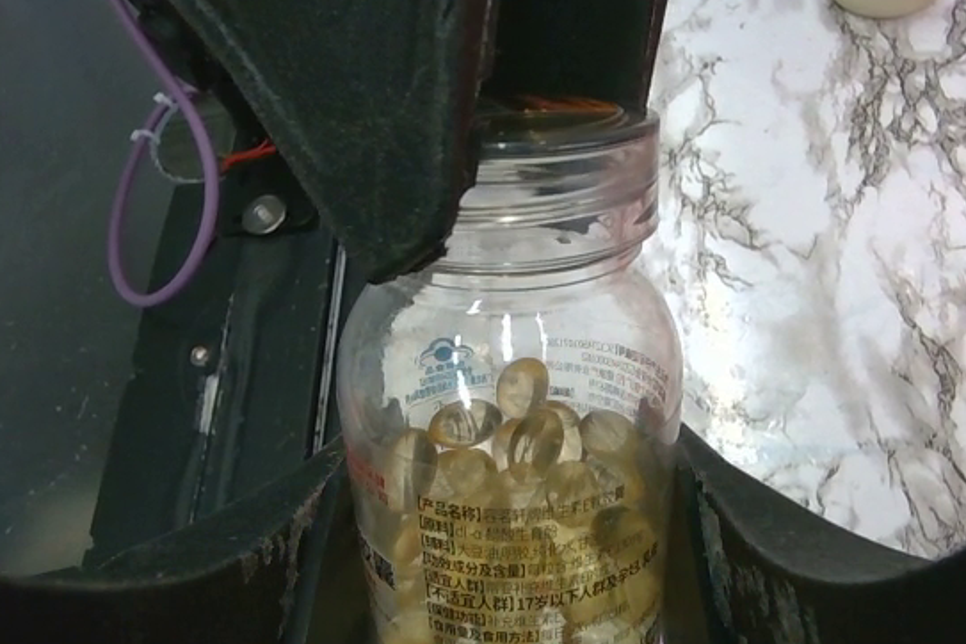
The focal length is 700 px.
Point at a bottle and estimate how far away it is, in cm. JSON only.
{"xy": [507, 378], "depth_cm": 8.6}
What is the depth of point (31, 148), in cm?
53.0
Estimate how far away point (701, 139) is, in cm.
43.7
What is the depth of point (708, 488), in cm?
9.7
